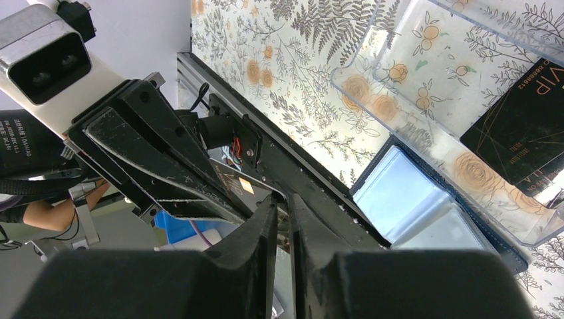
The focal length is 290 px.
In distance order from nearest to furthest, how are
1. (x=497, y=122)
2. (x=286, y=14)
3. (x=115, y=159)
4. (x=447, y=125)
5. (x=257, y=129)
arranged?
1. (x=115, y=159)
2. (x=497, y=122)
3. (x=447, y=125)
4. (x=286, y=14)
5. (x=257, y=129)

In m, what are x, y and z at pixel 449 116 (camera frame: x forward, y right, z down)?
(0.253, 0.146, -0.041)

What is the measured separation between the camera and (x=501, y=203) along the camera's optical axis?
23.7 centimetres

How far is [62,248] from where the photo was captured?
77.5cm

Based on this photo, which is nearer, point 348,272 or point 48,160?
point 348,272

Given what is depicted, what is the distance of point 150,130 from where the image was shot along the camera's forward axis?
0.202 m

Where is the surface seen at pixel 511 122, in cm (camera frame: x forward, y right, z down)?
(21.2, 16.9, -3.0)

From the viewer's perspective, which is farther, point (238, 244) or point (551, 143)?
point (551, 143)

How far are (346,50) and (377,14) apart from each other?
5.0 cm

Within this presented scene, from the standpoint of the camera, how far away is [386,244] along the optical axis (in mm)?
345

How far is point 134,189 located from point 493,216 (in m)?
0.299

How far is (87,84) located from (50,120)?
0.032m

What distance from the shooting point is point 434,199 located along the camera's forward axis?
27.5 centimetres

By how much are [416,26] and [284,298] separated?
53.2 cm

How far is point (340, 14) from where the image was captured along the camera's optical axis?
12.45 inches

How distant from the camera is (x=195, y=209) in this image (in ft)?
0.745

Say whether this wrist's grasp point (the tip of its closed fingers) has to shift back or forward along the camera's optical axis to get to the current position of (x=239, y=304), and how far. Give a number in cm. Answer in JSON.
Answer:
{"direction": "back", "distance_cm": 9.4}

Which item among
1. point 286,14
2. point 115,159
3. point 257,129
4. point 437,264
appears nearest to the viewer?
point 437,264

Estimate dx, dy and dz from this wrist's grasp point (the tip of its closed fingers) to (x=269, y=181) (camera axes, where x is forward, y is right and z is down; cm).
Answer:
(36.7, -2.6, 1.5)

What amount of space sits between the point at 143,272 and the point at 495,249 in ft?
0.914

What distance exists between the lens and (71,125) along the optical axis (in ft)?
0.609

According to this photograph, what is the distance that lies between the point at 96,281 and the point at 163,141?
0.183 metres

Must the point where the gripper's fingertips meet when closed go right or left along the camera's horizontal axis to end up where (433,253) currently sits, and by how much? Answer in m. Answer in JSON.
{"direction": "right", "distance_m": 0.018}

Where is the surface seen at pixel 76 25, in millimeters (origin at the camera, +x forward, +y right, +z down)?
(163, -119, -79)

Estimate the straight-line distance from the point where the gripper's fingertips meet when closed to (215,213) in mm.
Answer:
88

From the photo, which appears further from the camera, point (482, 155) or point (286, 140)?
point (286, 140)

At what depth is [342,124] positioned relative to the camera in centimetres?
35.4
